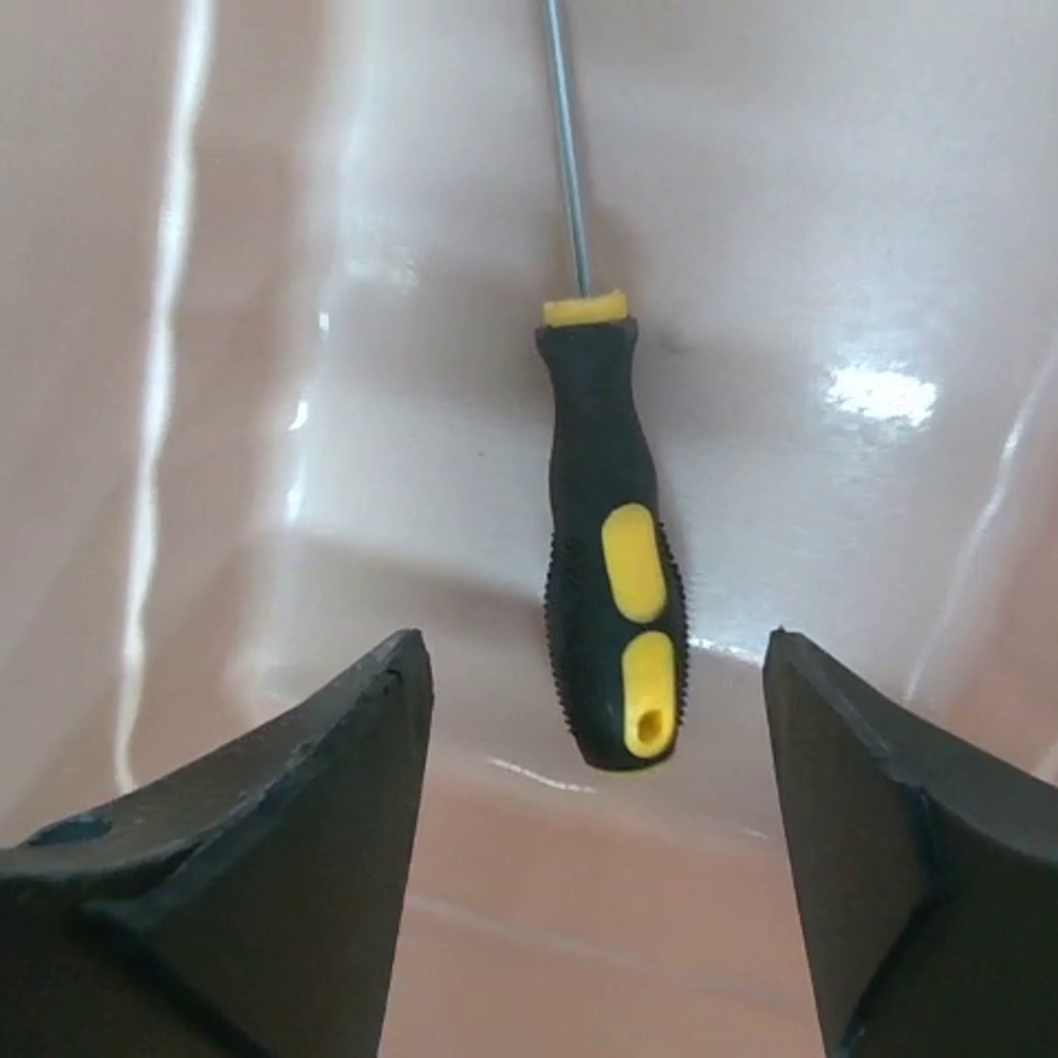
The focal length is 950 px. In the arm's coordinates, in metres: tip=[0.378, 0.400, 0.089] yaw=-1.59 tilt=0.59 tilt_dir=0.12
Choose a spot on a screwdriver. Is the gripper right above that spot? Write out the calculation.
Screwdriver: at (611, 552)
Spot straight below the gripper: (625, 553)
Error right in the image ≈ -0.003 m
Error up in the image ≈ 0.000 m
Image right, in the arm's axes = (cos(yaw), sin(yaw)) = (cos(-1.59), sin(-1.59)) = (-0.019, -1.000)
Image up, in the arm's axes = (-sin(yaw), cos(yaw)) = (1.000, -0.019)
Move = error right * image right + error up * image up = -0.003 * (-0.019, -1.000) + 0.000 * (1.000, -0.019) = (0.000, 0.003) m
Goal = tip + move = (0.378, 0.400) + (0.000, 0.003) = (0.378, 0.403) m
Distance to move = sqrt(0.000^2 + 0.003^2) = 0.003 m
Lined up (within 0.02 m)? 0.003 < 0.02, so yes
